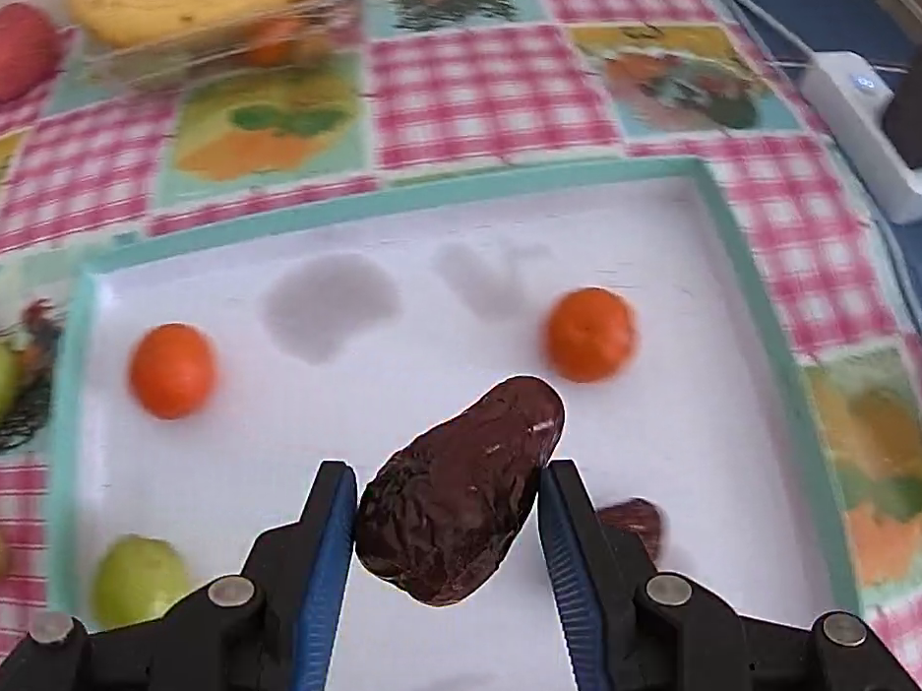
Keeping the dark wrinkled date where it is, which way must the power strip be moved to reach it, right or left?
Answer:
left
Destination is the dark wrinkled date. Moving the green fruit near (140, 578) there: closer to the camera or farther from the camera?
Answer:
closer
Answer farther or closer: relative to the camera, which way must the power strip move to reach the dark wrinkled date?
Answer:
closer
